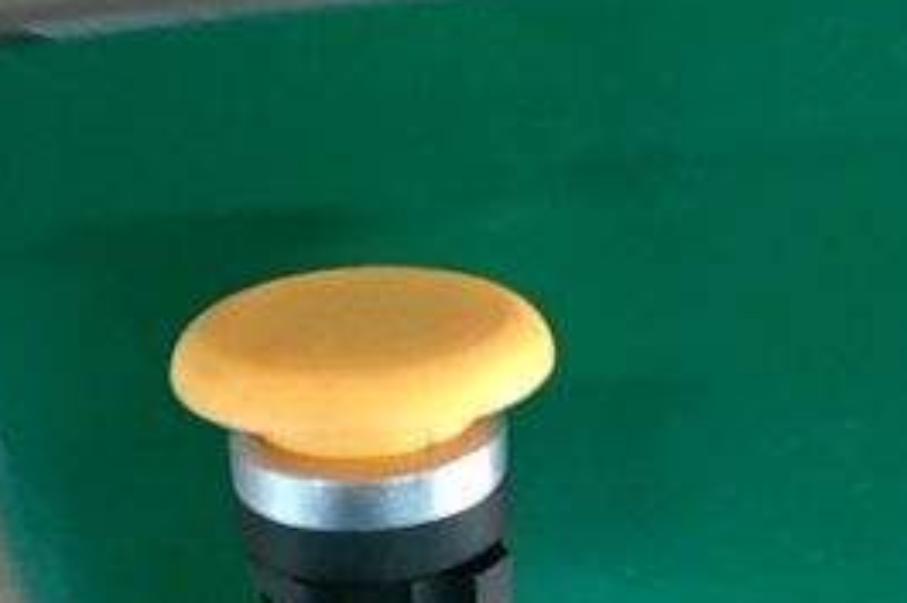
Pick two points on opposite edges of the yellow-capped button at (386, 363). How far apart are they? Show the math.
Real size ≈ 3.8 cm
Edges: (172, 363), (552, 363)
Apparent size = 552 - 172 = 380 px
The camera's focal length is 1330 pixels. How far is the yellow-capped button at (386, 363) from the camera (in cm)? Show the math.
Depth = focal length * real size / apparent size = 1330 * 3.8 / 380 = 13.3 cm
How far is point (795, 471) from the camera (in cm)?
21.1
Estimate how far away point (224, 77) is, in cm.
17.3
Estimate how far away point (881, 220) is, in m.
0.192
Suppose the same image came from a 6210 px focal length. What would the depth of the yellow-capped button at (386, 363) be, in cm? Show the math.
Depth = focal length * real size / apparent size = 6210 * 3.8 / 380 = 62.1 cm
